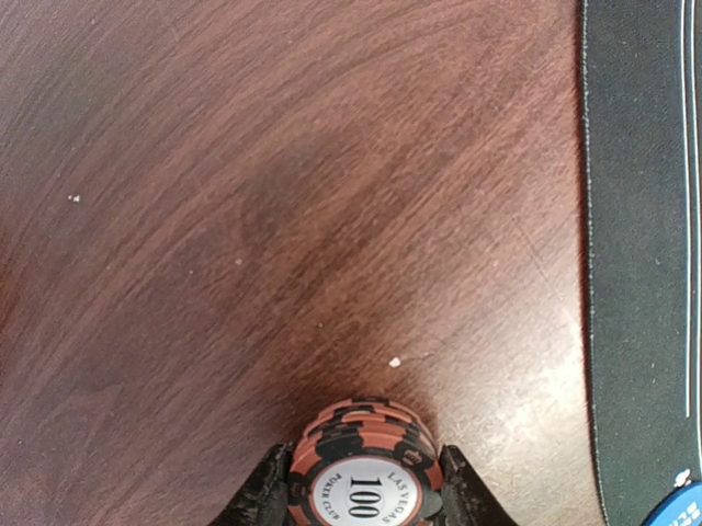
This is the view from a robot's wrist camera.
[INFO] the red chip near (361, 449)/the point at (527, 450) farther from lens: the point at (527, 450)
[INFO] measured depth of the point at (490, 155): 3.6 inches
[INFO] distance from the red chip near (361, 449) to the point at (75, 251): 4.1 inches
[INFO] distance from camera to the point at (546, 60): 3.5 inches
